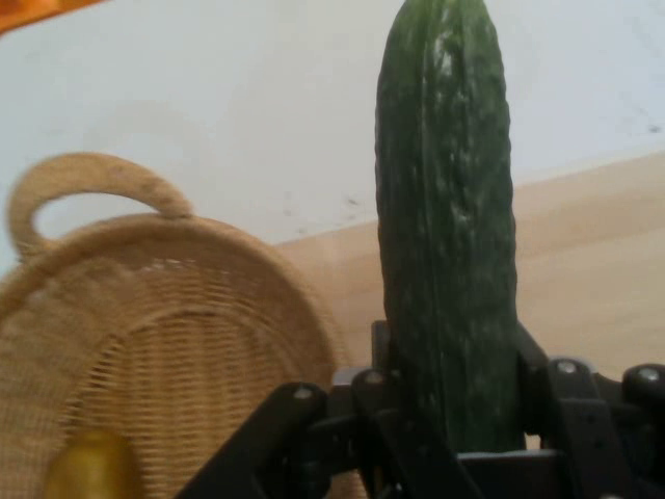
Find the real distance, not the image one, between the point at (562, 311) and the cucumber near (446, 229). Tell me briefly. roughly 10 inches
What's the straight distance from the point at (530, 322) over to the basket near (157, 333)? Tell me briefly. approx 9 inches
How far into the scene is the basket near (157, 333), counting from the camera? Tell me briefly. Depth: 16 inches.
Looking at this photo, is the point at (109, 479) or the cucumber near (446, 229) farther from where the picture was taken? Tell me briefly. The point at (109, 479) sits farther back.
